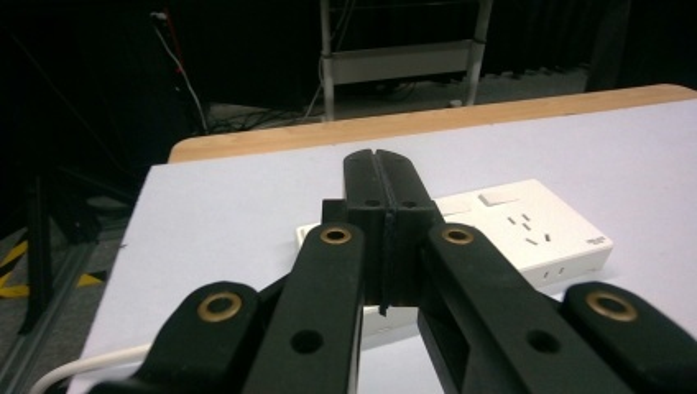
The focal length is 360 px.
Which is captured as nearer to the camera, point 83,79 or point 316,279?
point 316,279

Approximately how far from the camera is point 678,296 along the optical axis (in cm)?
24.7

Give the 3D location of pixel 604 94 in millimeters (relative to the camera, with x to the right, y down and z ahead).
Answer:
(419, -169, 580)

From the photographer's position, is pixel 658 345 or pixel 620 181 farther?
pixel 620 181

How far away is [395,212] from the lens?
3.40 inches

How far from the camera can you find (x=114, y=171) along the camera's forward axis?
1311 millimetres

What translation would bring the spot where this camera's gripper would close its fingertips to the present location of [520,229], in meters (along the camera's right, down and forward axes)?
(0.119, 0.022, 0.156)

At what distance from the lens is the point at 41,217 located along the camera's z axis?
3.682 ft

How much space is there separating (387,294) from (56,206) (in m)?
1.487

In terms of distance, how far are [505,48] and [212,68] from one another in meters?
1.989

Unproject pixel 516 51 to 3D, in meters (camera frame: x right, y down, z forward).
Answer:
(1.214, -1.053, 2.561)

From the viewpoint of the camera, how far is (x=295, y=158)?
407 mm

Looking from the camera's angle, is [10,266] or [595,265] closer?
[595,265]

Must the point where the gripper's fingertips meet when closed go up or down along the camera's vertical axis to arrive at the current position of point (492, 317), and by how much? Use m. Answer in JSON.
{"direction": "down", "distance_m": 0.017}

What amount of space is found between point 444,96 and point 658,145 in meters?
2.084

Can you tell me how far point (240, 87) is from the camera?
208.6cm

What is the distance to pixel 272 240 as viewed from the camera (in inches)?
11.87

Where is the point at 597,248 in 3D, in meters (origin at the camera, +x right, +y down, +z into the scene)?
(0.177, 0.037, 0.251)

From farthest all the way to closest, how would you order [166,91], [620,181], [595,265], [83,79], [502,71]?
[502,71] > [166,91] > [83,79] > [620,181] > [595,265]

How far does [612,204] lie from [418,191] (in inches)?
12.78

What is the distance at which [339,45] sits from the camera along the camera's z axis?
1.949 m

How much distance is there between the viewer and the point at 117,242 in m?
1.319

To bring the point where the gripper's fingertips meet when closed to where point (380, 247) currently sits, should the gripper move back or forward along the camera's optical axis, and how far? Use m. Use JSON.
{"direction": "back", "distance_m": 0.022}

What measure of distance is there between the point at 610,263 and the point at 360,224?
273 mm

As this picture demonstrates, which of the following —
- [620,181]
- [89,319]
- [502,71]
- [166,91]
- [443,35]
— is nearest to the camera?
[620,181]

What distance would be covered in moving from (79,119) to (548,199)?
4.524 feet

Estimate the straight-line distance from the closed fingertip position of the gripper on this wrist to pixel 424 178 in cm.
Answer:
26.7
